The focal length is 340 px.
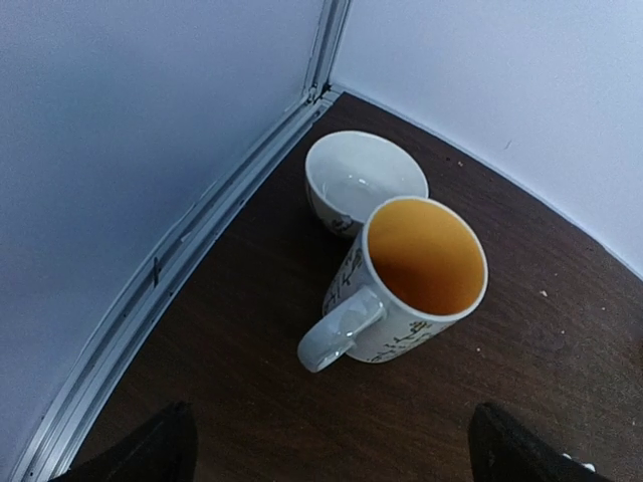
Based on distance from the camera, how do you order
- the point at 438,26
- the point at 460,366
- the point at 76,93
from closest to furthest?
the point at 76,93 < the point at 460,366 < the point at 438,26

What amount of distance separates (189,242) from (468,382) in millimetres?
297

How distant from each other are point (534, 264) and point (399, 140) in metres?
0.25

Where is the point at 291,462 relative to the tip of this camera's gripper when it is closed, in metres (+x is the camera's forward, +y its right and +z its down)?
(0.130, -0.031, 0.108)

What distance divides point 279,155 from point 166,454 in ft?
1.20

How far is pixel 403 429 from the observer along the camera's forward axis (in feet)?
0.83

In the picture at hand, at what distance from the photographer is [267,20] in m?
0.28

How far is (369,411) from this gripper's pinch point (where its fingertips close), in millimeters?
185

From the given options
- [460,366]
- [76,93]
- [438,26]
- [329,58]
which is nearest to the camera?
[76,93]

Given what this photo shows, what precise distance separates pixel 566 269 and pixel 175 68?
0.52 m

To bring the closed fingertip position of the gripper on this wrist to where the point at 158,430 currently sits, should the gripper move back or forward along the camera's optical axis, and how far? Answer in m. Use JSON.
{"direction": "back", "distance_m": 0.021}

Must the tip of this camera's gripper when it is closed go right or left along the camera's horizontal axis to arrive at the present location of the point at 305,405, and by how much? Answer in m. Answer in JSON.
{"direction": "left", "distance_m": 0.021}

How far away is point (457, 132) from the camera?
483mm

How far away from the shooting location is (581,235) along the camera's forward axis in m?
0.46

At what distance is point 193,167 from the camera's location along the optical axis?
11.93 inches

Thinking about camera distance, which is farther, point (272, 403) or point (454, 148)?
point (454, 148)

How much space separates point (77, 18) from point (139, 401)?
25.9 cm

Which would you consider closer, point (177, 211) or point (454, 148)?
point (177, 211)

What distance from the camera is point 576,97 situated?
0.35 meters

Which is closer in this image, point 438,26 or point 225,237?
point 225,237

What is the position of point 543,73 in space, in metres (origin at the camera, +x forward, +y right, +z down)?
(0.352, 0.287, -0.239)

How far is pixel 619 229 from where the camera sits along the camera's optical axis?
0.45 metres

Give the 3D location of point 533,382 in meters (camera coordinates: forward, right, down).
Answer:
(0.302, 0.220, 0.142)

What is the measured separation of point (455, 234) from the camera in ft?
0.73

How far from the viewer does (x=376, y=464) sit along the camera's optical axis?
0.770ft

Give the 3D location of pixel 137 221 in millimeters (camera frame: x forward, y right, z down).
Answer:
(252, -162, -25)

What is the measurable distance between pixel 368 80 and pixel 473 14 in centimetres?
19.6
